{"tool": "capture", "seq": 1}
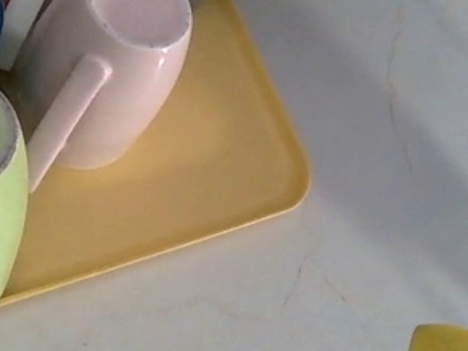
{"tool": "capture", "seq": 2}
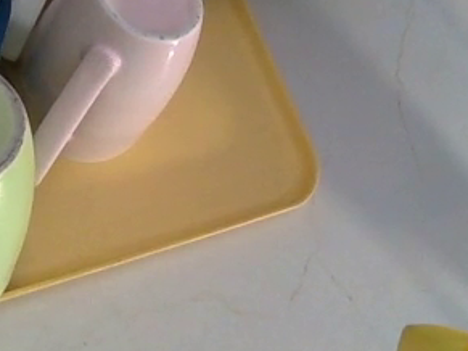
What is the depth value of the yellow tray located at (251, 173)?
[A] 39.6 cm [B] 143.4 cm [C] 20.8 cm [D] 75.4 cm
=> [A]
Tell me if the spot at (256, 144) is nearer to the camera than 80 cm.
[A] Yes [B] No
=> [A]
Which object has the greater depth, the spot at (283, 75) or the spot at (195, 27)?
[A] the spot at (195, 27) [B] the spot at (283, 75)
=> [B]
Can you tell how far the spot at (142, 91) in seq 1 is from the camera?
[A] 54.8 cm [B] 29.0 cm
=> [B]
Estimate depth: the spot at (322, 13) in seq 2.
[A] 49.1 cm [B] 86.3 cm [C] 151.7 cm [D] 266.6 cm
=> [A]
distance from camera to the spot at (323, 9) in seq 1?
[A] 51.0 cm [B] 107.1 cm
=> [A]
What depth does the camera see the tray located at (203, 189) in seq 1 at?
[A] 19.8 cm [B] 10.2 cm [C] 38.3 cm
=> [C]
